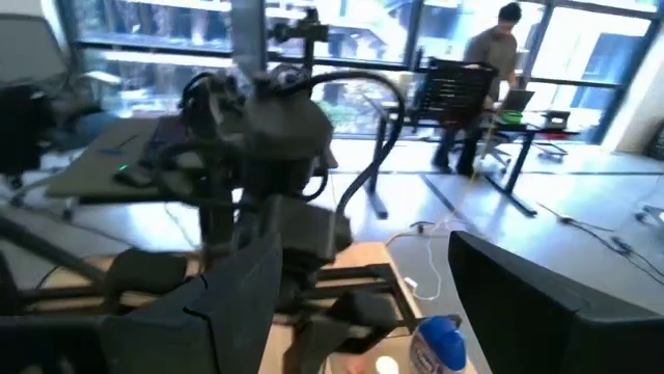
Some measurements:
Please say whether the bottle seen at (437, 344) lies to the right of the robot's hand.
yes
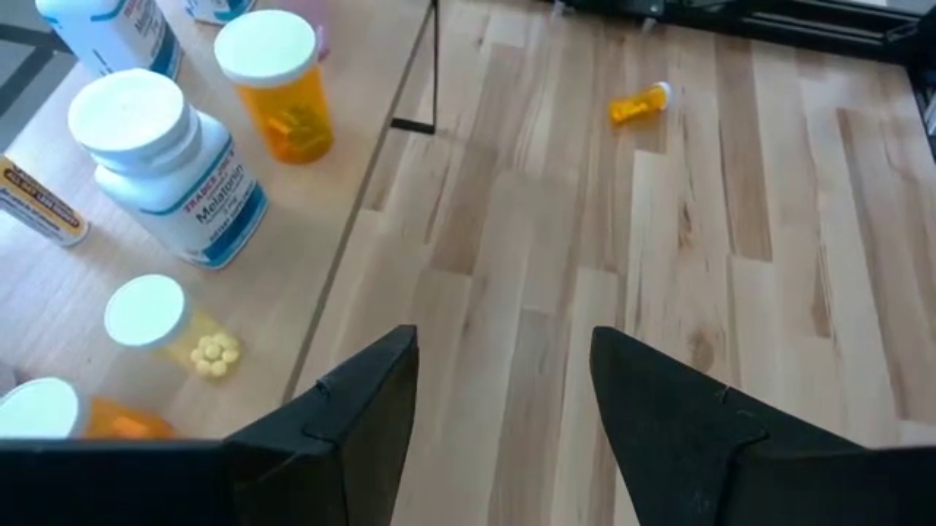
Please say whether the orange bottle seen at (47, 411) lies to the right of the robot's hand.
no
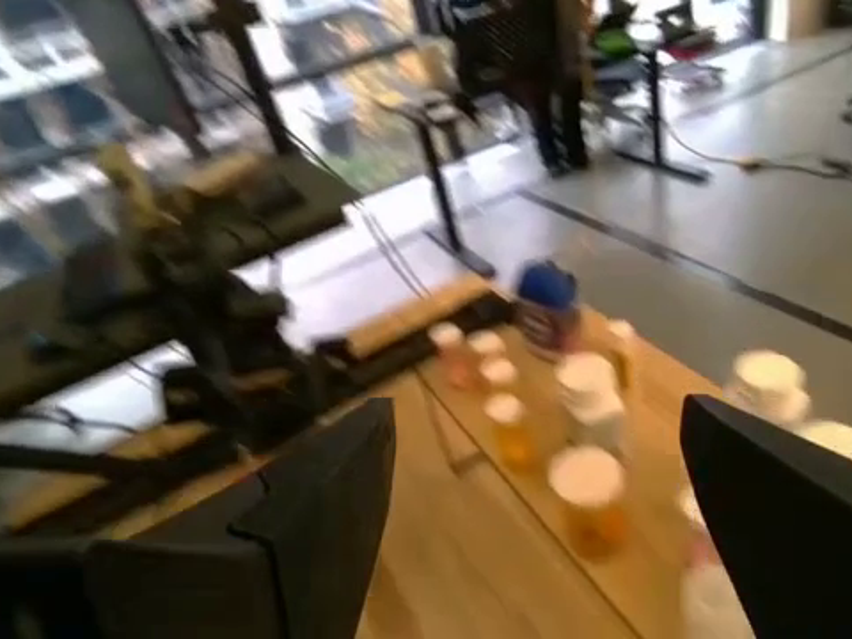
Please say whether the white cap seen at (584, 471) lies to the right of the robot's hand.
yes
